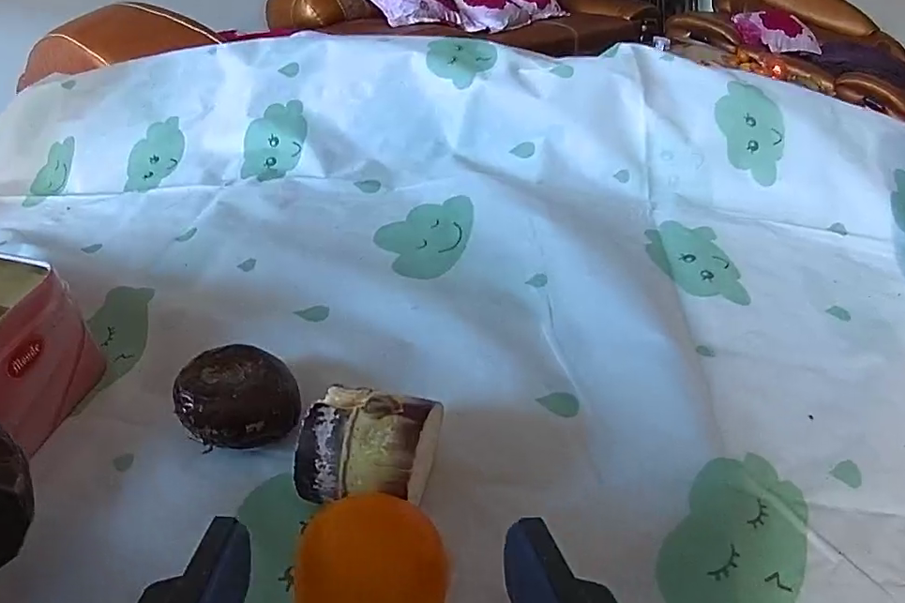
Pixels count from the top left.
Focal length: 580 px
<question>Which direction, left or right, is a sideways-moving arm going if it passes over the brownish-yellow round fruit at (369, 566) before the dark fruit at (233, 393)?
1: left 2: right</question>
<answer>1</answer>
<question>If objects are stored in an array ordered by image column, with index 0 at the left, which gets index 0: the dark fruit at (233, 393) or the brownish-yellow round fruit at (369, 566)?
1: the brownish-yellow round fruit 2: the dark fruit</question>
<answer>2</answer>
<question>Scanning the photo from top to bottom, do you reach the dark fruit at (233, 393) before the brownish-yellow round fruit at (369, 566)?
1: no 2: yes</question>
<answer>2</answer>
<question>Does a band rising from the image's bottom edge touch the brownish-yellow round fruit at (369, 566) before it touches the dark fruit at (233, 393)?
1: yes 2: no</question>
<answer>1</answer>
